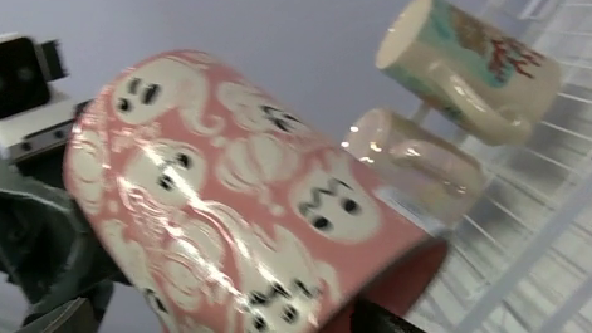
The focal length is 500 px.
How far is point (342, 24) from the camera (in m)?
0.590
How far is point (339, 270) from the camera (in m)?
0.114
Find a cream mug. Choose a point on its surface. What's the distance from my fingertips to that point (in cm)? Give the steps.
Where the fingertips would meet: at (219, 299), depth ≈ 14.9 cm
Cream mug: at (466, 50), depth ≈ 40.9 cm
Forward = object depth - fingertip depth = 40.9 - 14.9 = 26.0 cm
Right of the fingertips ≈ 20.5 cm
Down from the fingertips ≈ -17.6 cm
Total distance = √(forward² + right² + down²) = √(26.0² + 20.5² + (-17.6)²) = 37.5 cm
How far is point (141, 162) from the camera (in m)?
0.148
